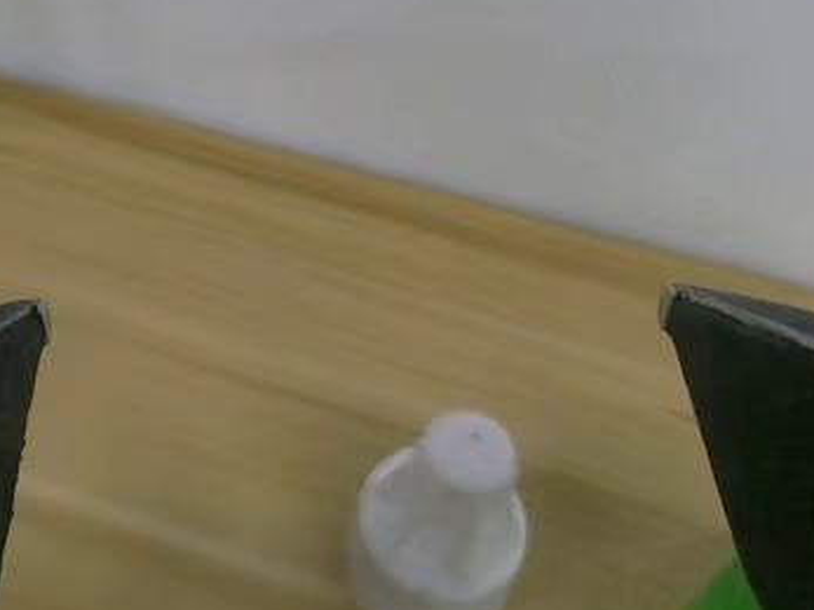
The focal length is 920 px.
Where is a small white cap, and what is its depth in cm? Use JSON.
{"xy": [439, 533], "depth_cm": 13.1}
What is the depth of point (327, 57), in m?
0.206
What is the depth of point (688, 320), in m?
0.096
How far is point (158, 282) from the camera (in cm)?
20.1
